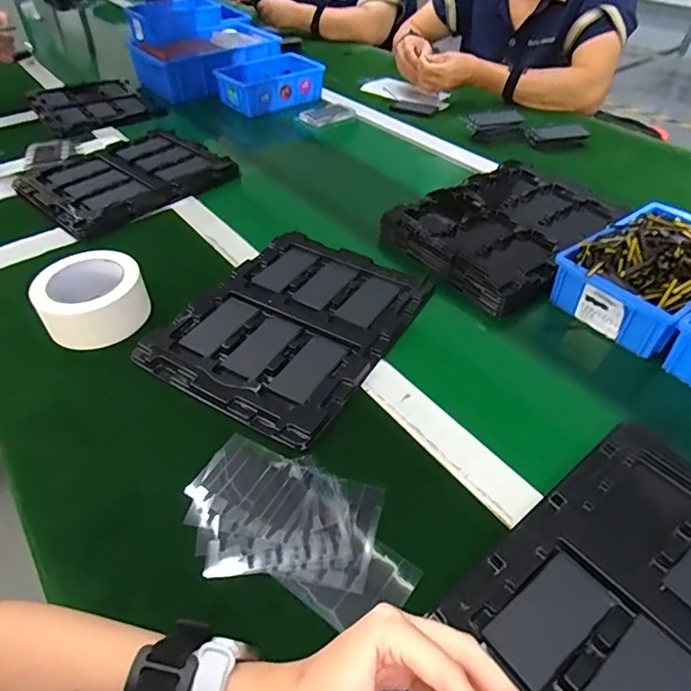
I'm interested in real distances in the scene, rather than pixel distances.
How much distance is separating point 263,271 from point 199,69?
0.662m

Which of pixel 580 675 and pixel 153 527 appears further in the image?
pixel 153 527

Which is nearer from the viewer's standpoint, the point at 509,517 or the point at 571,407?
the point at 509,517

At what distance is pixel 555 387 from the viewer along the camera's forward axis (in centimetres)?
64.4

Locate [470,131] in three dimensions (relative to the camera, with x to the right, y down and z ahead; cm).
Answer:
(22.6, -38.8, 92.2)

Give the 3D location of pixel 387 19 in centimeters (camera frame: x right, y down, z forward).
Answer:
(11.4, -88.4, 137.3)

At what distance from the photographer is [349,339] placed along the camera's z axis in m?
0.539

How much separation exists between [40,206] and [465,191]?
2.043ft

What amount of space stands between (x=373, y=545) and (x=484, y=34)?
1.248 meters

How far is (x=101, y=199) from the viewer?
0.724 m

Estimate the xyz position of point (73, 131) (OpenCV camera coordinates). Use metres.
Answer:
(-0.480, -0.377, 0.884)

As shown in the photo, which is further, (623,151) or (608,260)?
(623,151)

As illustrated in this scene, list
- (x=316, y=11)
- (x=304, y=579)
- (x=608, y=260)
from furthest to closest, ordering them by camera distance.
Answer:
(x=316, y=11)
(x=608, y=260)
(x=304, y=579)

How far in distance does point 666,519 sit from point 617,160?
0.681 metres

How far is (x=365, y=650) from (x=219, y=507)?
0.194m

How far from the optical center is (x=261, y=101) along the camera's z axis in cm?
100.9

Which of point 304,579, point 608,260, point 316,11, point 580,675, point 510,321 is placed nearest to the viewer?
point 580,675

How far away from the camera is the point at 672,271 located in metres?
0.530

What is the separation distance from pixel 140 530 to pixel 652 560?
0.385m

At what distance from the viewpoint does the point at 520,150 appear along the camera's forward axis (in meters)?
0.908

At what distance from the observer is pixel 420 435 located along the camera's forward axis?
1.517 feet

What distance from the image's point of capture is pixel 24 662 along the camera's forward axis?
28.3 cm

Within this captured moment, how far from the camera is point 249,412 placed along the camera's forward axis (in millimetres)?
474
